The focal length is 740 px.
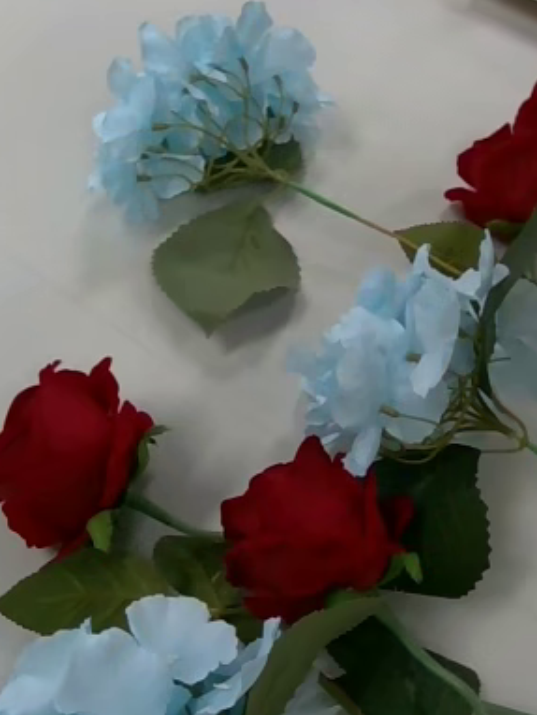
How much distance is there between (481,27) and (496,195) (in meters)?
0.251

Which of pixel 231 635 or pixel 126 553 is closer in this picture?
pixel 231 635

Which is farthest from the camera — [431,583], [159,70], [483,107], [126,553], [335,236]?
[483,107]

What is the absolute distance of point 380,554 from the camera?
0.281 m

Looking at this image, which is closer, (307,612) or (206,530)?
(307,612)

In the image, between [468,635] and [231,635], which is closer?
[231,635]

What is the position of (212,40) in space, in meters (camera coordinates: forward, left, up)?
(0.442, 0.033, 0.189)

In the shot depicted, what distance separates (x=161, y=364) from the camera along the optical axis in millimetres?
409

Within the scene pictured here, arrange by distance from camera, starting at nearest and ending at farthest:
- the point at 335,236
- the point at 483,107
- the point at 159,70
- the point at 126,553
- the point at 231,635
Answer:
the point at 231,635 < the point at 126,553 < the point at 159,70 < the point at 335,236 < the point at 483,107

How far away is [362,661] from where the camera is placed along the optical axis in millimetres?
313

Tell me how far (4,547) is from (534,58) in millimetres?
537

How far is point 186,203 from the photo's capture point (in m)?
0.474

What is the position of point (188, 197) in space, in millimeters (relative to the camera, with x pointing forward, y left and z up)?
(477, 51, 103)

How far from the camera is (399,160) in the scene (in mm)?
512

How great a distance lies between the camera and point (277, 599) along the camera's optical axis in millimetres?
285

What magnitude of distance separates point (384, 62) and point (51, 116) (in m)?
0.254

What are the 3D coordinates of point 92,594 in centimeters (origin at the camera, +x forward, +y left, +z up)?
(32.5, 7.7, -10.4)

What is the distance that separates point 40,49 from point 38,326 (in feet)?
0.802

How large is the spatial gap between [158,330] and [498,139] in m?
0.239

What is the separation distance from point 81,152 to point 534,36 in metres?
0.391

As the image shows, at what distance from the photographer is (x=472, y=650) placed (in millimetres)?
339

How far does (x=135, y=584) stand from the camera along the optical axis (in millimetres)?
331

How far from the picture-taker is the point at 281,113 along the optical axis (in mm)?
488
